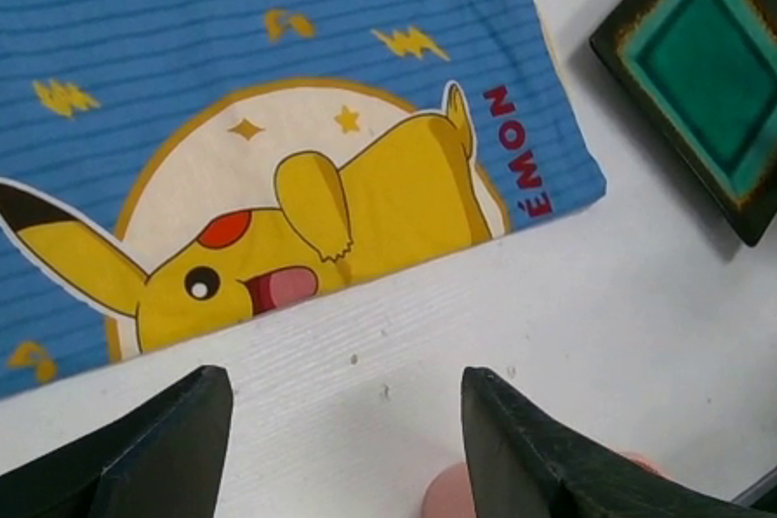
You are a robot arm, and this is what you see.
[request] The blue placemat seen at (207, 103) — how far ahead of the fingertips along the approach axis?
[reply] 236 millimeters.
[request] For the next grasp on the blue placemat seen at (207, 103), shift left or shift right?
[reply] Left.
